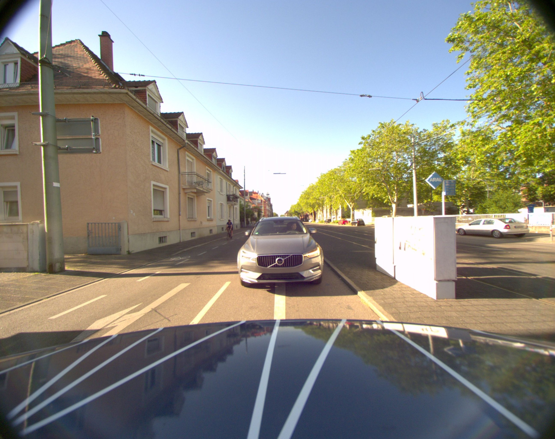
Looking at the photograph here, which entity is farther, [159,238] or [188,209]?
[188,209]

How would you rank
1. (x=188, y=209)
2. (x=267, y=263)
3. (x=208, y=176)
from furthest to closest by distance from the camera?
(x=208, y=176), (x=188, y=209), (x=267, y=263)

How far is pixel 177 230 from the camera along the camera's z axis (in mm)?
13771

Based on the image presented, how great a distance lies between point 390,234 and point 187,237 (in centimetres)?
1438

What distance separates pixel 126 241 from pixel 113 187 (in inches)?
104

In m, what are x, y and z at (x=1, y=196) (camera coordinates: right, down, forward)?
(-13.39, -1.23, 9.41)

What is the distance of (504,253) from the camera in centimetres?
781

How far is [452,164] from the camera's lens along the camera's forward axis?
24.5m

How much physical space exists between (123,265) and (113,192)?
3836 mm

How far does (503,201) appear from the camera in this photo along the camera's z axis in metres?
20.5

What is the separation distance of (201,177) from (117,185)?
21.4 feet

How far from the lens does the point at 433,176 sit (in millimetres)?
23610

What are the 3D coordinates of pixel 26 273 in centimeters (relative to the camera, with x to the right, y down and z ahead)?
(-749, 154, 578)

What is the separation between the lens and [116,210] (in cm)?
926

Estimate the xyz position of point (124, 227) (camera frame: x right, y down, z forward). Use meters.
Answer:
(-7.18, 0.27, 9.05)

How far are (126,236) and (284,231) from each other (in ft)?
25.1

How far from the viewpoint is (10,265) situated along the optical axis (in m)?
5.80

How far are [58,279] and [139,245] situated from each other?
4292mm

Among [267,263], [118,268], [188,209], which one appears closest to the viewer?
[267,263]

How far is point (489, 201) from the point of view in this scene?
23237mm

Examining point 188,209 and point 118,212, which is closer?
point 118,212

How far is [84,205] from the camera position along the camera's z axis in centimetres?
927

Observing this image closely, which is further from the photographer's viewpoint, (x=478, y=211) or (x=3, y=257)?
(x=478, y=211)
